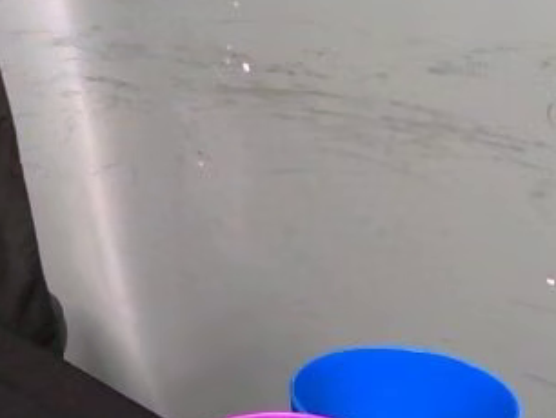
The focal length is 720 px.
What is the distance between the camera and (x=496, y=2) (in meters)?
0.53

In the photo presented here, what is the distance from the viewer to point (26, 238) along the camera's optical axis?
0.85 m

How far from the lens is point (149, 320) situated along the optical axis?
3.351 ft

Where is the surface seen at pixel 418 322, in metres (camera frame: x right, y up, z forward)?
(0.130, -0.106, 0.667)

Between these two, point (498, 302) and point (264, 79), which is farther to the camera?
point (264, 79)

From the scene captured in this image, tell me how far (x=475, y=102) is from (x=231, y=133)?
0.938 feet

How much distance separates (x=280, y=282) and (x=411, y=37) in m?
0.31

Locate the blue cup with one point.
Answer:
[420, 413]

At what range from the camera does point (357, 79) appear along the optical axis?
2.084 ft

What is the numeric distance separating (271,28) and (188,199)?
0.833 feet

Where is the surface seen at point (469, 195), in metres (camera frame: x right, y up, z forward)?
(0.154, 0.010, 0.593)

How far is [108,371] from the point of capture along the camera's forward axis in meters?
1.16

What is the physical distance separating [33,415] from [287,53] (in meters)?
0.39

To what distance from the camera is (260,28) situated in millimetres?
696

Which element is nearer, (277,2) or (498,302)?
(498,302)

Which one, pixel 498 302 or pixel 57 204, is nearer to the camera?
pixel 498 302

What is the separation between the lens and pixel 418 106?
23.66 inches

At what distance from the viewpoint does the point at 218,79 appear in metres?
0.76
